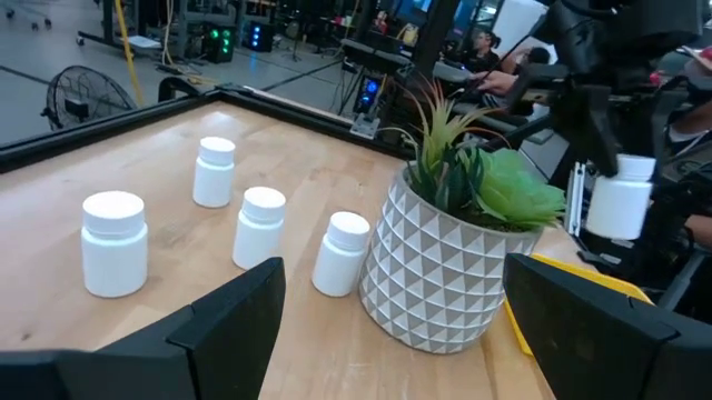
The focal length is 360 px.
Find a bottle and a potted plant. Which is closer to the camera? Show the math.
Bottle: pixel (620, 199), depth ≈ 30.7 cm
Potted plant: pixel (446, 261), depth ≈ 26.4 cm
Comparison: 26.4 < 30.7
Closer to the camera: potted plant
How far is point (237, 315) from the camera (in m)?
0.07
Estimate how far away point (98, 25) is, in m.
4.36
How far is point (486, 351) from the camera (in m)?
0.33
